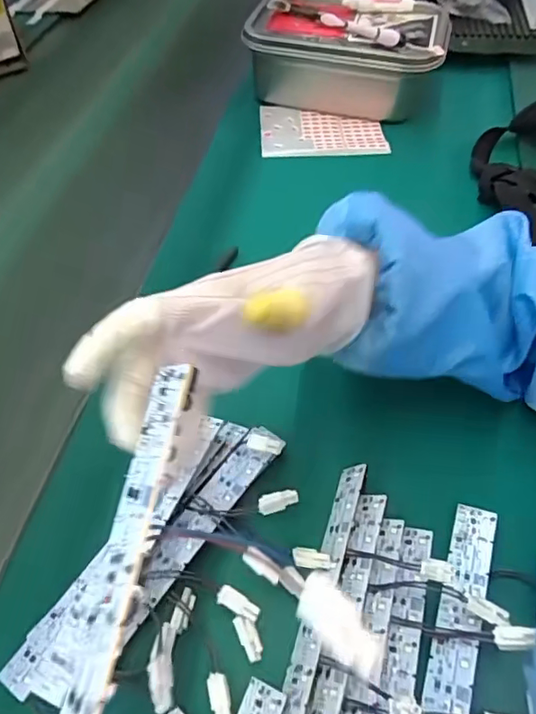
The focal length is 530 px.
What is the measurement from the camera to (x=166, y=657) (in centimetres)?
29.6

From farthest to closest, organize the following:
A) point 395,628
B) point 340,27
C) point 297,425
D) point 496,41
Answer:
point 496,41 > point 340,27 > point 297,425 > point 395,628

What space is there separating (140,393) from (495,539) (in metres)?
0.261

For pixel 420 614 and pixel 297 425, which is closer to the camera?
pixel 420 614

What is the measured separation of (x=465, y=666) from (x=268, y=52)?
25.13 inches

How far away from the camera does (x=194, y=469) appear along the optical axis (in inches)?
14.49

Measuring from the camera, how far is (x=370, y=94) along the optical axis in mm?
668

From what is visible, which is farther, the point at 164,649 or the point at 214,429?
the point at 214,429

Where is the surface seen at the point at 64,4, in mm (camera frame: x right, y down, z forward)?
(-370, -636, 909)

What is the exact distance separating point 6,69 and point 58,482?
0.761 m

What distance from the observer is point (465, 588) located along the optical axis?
349 millimetres

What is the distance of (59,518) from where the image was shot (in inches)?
13.64

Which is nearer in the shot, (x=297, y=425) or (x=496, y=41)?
(x=297, y=425)

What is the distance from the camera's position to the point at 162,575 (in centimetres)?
33.4

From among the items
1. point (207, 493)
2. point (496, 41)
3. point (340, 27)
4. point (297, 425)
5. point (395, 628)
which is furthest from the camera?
point (496, 41)

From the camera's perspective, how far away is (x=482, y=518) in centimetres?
37.5

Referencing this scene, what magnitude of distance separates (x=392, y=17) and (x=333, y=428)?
56.8 cm

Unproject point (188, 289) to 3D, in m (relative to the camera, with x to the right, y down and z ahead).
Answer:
(-0.041, -0.034, 0.263)

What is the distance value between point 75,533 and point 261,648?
137 millimetres

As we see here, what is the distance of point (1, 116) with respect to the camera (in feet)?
2.510

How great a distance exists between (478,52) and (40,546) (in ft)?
2.717

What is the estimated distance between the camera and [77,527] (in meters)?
0.350

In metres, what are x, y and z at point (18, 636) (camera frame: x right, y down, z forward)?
(-0.148, 0.164, 0.310)
